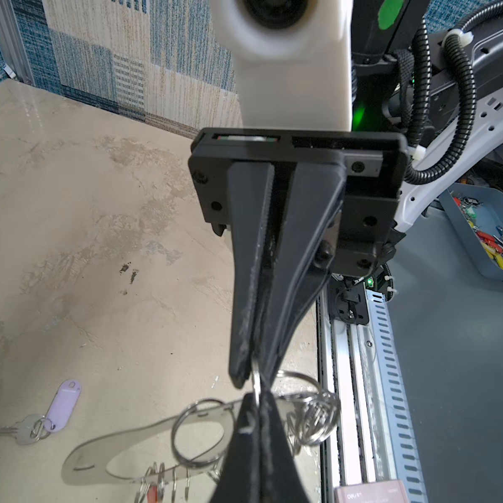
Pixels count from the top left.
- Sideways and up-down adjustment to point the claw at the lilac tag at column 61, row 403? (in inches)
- 8.4 inches left; 7.6 inches down
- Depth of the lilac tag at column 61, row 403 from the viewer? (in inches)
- 12.0 inches
